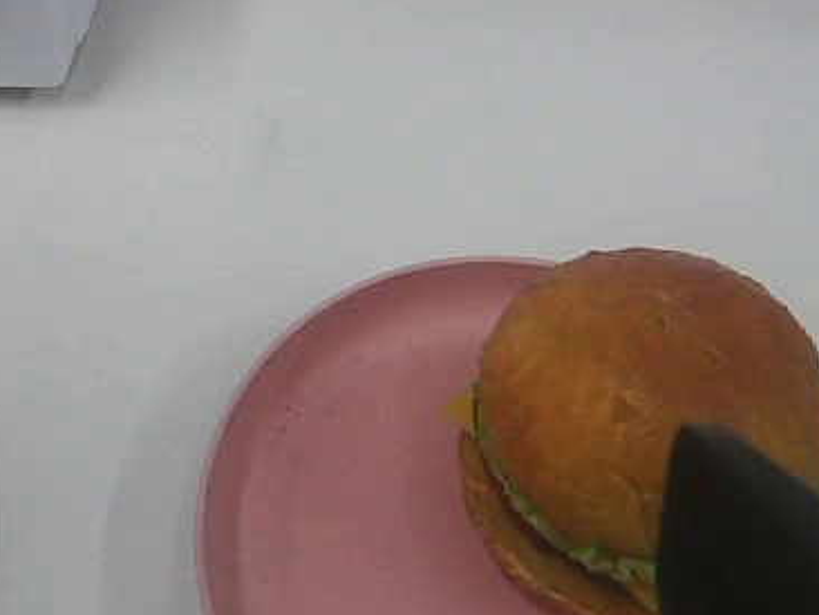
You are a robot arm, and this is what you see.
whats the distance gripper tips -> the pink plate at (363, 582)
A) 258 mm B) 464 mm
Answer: A
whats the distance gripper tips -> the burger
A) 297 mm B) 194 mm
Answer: B
